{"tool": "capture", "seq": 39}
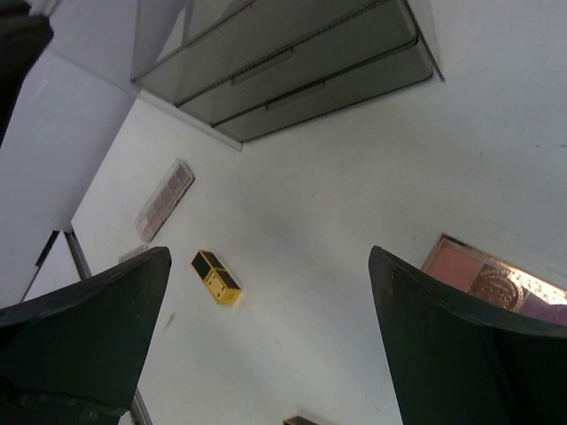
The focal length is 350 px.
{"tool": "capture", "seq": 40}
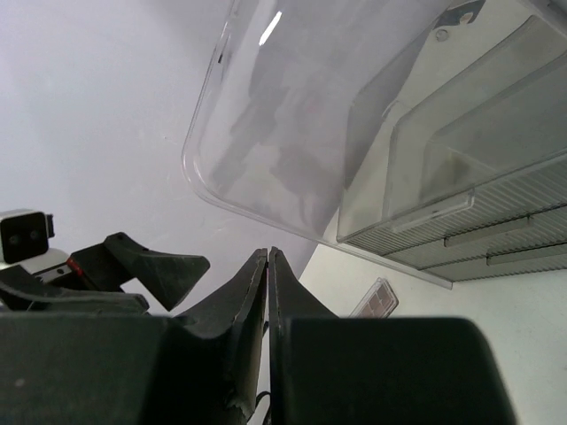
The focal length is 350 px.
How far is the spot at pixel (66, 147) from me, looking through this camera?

~0.618 metres

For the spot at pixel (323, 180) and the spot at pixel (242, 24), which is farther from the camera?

the spot at pixel (323, 180)

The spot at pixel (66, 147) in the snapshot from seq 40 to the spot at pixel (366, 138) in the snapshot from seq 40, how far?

~0.540 metres

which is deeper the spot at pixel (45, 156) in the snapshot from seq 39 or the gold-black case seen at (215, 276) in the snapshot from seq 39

the spot at pixel (45, 156) in the snapshot from seq 39

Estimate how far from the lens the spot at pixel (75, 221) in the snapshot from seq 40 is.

~0.669 metres

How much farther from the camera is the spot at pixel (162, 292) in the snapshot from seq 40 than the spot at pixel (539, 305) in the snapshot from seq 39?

0.113 metres

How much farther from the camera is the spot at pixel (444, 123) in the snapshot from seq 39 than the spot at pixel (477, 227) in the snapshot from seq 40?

0.053 metres

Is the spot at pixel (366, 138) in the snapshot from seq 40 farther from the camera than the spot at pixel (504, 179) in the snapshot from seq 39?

yes

